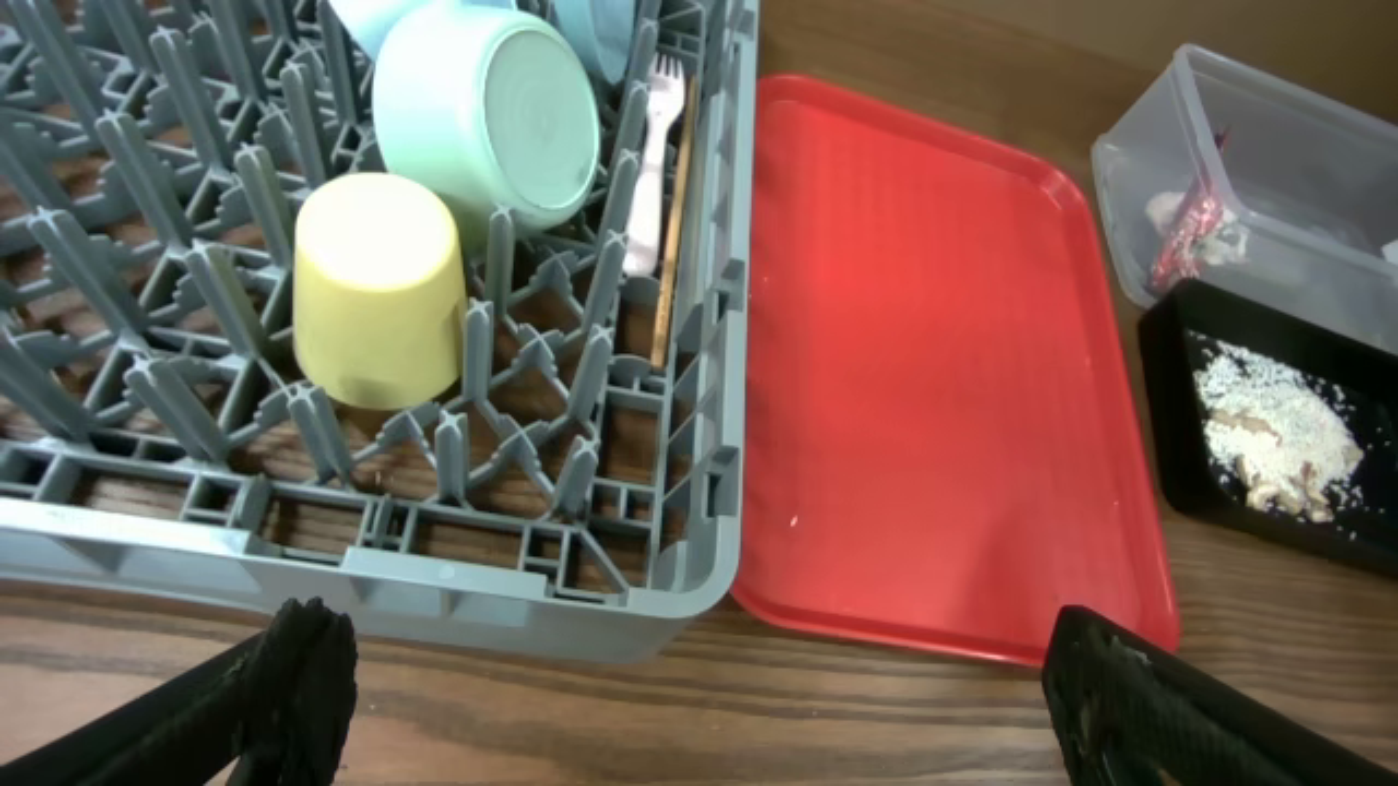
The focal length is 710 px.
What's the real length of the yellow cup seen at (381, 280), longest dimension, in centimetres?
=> 9.9
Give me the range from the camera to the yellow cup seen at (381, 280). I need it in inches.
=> 10.2
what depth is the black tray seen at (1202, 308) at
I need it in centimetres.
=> 54.9
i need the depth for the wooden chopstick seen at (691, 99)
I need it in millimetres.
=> 485
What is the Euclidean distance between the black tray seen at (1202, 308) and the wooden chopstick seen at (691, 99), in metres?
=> 0.426
